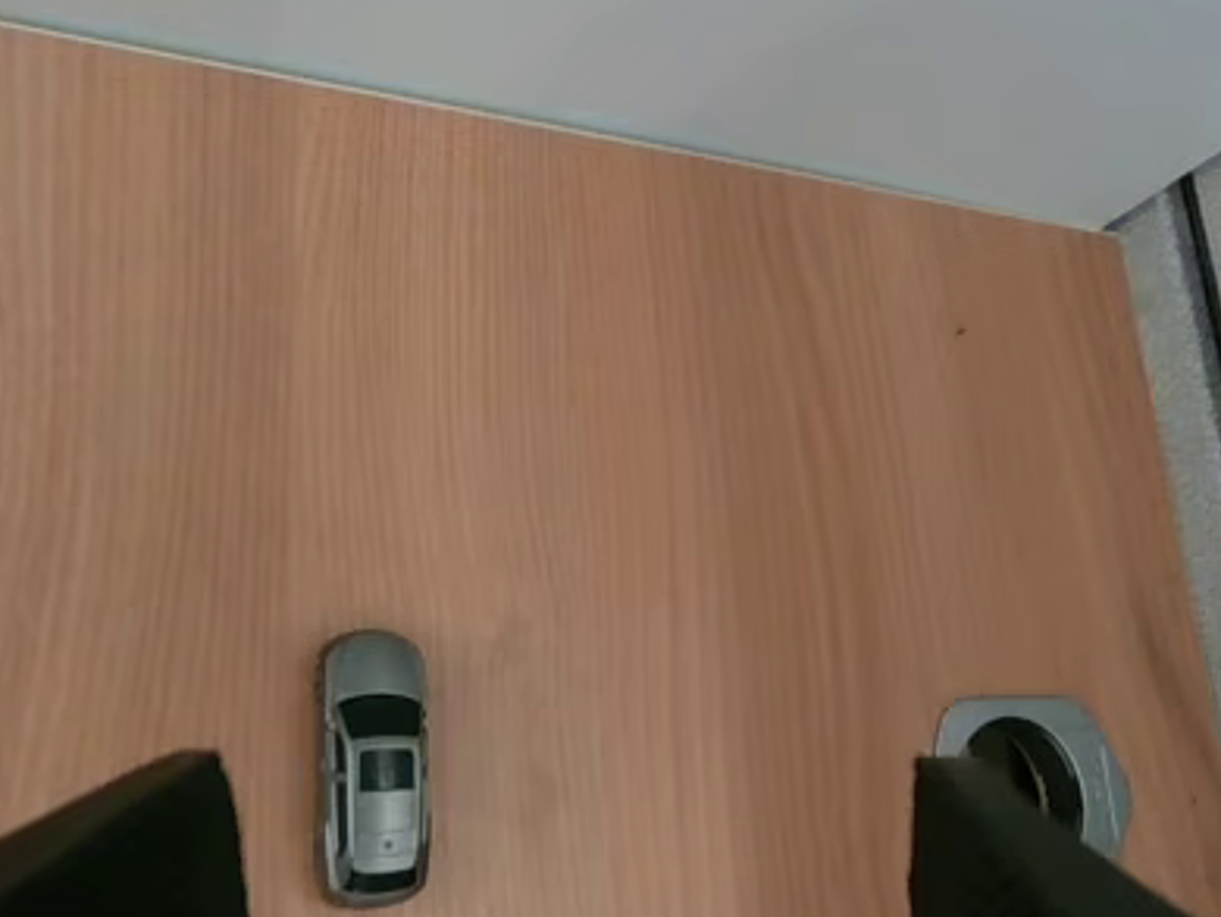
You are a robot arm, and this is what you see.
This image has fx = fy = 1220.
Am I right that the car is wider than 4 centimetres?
no
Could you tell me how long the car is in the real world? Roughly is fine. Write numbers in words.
seven centimetres
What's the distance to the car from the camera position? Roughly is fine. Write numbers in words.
thirty-one centimetres
